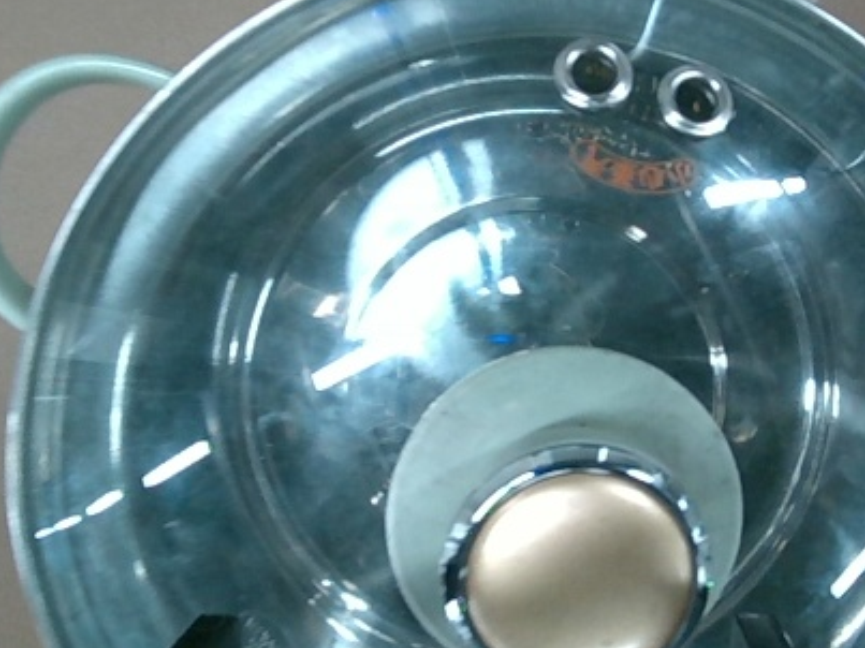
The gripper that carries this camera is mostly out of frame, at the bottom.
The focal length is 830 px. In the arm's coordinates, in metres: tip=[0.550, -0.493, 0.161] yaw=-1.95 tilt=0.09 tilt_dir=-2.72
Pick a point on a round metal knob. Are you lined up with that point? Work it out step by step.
Round metal knob: at (572, 578)
Going straight down, the gripper lands at: (488, 632)
Error right in the image ≈ 0.014 m
Error up in the image ≈ 0.024 m
Image right, in the arm's axes = (cos(yaw), sin(yaw)) = (cos(-1.95), sin(-1.95)) = (-0.370, -0.929)
Image up, in the arm's axes = (-sin(yaw), cos(yaw)) = (0.929, -0.370)
Move = error right × image right + error up × image up = 0.014 × (-0.370, -0.929) + 0.024 × (0.929, -0.370) = (0.017, -0.022) m
New position = tip + move = (0.550, -0.493) + (0.017, -0.022) = (0.567, -0.515) m
Length of the move = √(0.017² + (-0.022)²) = 0.028 m
Lined up (within 0.02 m)? 0.028 ≥ 0.02, so no
